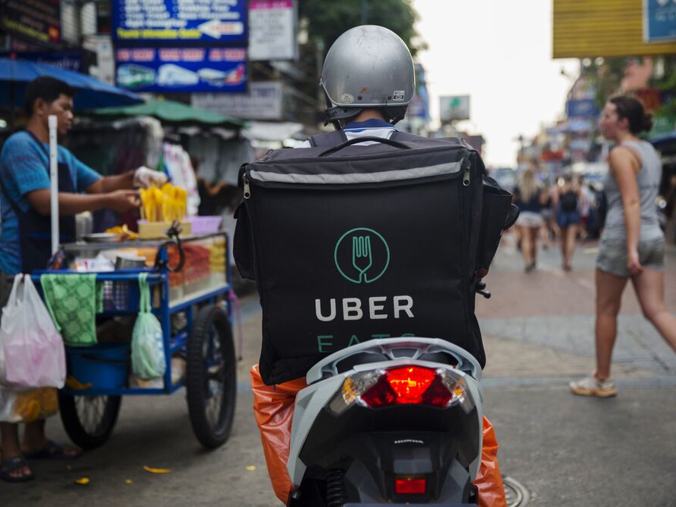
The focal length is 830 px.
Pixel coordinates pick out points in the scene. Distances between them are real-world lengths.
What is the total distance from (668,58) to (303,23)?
11.4 m

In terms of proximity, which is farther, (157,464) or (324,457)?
(157,464)

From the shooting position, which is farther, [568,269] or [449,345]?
[568,269]

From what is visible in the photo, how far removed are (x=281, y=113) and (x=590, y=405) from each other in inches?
519

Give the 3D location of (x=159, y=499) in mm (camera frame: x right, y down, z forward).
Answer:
(-877, 1206, 4101)

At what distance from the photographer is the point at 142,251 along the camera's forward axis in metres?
4.70

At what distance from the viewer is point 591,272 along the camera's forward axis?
49.3ft

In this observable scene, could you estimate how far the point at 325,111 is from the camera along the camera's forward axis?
2.82 meters

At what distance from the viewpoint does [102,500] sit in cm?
409

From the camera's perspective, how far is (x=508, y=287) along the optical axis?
42.8 ft

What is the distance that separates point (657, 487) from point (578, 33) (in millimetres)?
12182

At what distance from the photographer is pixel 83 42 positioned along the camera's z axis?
52.6 ft

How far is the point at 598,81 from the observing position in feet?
107

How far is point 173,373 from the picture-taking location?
4.72m

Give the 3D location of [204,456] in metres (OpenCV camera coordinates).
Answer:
(-0.77, 1.16, 4.78)

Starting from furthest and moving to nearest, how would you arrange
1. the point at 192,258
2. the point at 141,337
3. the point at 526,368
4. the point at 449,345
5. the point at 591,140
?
the point at 591,140, the point at 526,368, the point at 192,258, the point at 141,337, the point at 449,345

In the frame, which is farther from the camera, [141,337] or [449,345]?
[141,337]

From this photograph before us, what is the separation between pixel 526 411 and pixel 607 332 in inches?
30.8

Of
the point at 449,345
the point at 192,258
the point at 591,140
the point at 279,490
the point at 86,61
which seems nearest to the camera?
the point at 449,345

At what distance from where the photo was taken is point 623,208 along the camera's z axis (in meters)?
5.55

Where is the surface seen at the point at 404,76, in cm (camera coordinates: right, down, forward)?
(22, -58, 273)

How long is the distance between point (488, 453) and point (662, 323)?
10.2 ft

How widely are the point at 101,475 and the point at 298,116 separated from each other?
25405 millimetres
